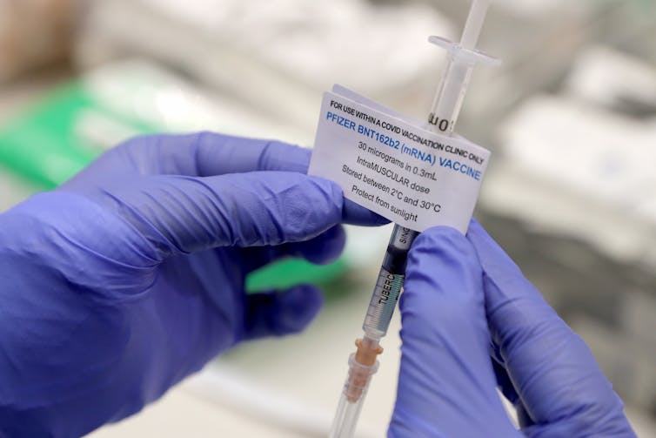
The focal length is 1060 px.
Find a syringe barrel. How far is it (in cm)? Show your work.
Location: (389, 283)
Opposite edges: (372, 337), (405, 228)
Apparent size = √((405 - 372)² + (337 - 228)²) = 114 px
True size ≈ 3.1 cm
Depth = focal length × true size / apparent size = 1060 × 3.1 / 114 = 28.8 cm
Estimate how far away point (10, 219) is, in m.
0.29
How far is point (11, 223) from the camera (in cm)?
28.8
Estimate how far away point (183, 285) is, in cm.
32.7
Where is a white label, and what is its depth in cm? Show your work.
Location: (398, 164)
Opposite edges: (319, 127), (474, 202)
Apparent size = √((474 - 319)² + (202 - 127)²) = 172 px
True size ≈ 4.5 cm
Depth = focal length × true size / apparent size = 1060 × 4.5 / 172 = 27.7 cm
